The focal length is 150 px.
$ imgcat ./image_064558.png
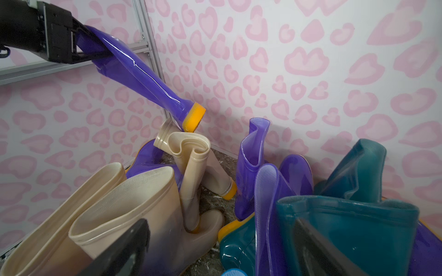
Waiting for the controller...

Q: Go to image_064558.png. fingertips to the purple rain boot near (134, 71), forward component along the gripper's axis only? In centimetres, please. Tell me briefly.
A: Around 24.6cm forward.
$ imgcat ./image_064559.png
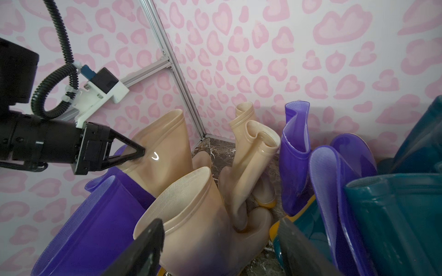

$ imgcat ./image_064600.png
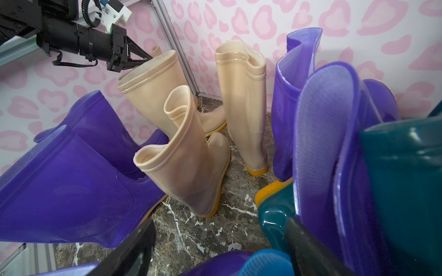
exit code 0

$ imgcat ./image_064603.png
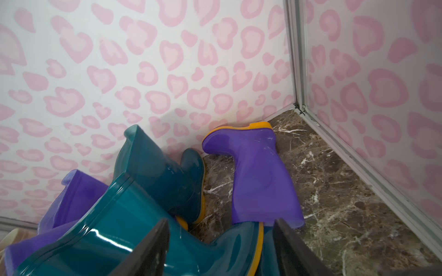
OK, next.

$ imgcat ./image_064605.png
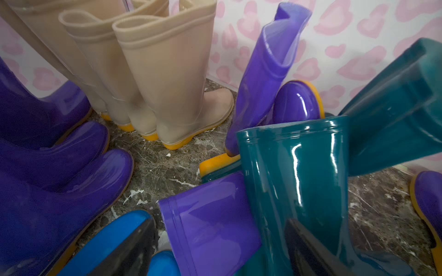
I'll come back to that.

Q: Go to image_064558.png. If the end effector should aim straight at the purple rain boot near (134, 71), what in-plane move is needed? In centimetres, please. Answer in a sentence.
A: Shift it 16.2cm left and 6.3cm up.
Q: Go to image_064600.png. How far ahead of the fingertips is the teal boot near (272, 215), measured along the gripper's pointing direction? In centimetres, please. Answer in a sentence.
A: I'd say 13.5cm.
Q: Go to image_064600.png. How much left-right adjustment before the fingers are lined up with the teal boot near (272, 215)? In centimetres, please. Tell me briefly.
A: Roughly 9.7cm right.
